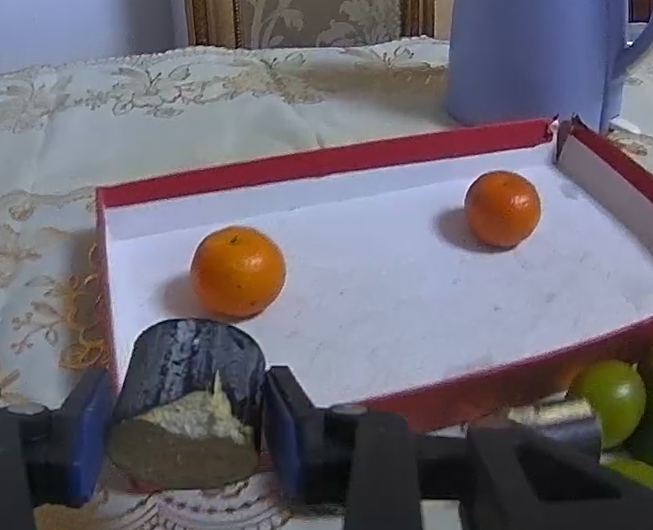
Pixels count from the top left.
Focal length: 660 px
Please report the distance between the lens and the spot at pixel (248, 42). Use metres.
About 0.939 metres
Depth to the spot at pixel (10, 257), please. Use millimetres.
About 350 millimetres
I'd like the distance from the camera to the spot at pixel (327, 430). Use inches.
About 4.2 inches
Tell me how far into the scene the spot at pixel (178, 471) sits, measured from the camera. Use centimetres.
About 13.4 centimetres
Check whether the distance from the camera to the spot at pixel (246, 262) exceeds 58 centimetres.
No
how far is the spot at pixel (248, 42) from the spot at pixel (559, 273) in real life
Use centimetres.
About 72.1 centimetres
